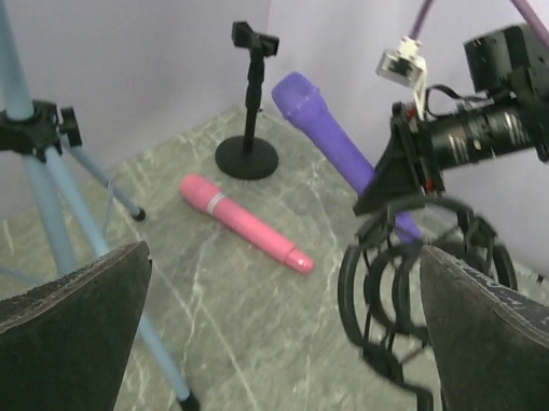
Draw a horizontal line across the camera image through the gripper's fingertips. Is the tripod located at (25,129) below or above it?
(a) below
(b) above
b
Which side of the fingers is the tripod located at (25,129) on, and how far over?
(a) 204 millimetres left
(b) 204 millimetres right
a
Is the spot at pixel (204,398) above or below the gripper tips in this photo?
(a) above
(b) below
b
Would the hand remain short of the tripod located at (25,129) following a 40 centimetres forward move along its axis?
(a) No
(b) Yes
a
